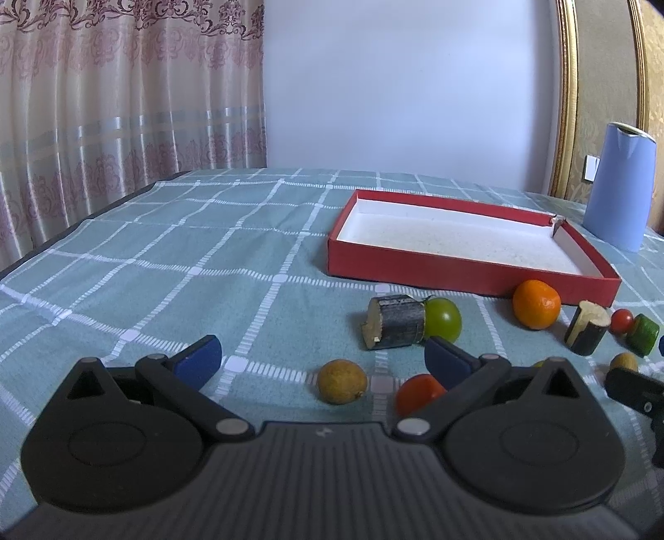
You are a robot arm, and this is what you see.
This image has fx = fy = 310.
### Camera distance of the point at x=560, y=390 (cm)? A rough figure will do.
~7 cm

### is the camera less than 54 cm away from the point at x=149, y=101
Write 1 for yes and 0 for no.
0

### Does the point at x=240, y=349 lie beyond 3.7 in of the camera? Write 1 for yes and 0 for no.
1

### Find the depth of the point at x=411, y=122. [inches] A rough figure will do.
~42 in

